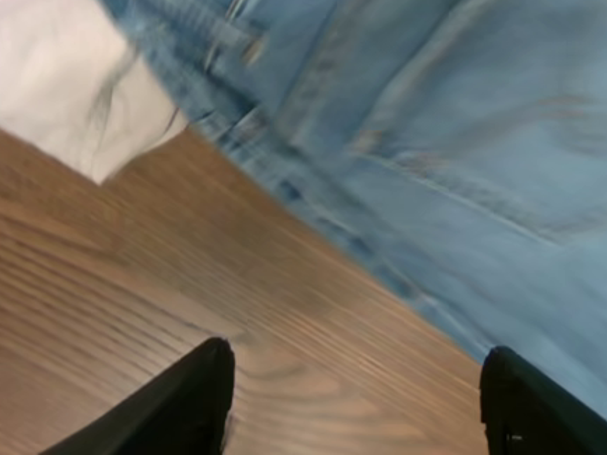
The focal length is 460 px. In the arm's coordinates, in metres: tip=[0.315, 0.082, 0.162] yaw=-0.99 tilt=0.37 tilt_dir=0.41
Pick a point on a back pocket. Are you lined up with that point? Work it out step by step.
Back pocket: pixel (541, 133)
Spot straight below the gripper: (339, 237)
Gap right in the image ≈ 0.117 m
Gap up in the image ≈ 0.060 m
Image right, in the arm's axes = (cos(yaw), sin(yaw)) = (cos(-0.99), sin(-0.99)) = (0.549, -0.836)
Image up, in the arm's axes = (-sin(yaw), cos(yaw)) = (0.836, 0.549)
Move = gap right × image right + gap up × image up = 0.117 × (0.549, -0.836) + 0.060 × (0.836, 0.549) = (0.114, -0.065) m
Target = tip + move = (0.315, 0.082) + (0.114, -0.065) = (0.429, 0.017) m
Distance to move = √(0.114² + (-0.065)²) = 0.131 m
Lined up (within 0.02 m)? 0.131 ≥ 0.02, so no
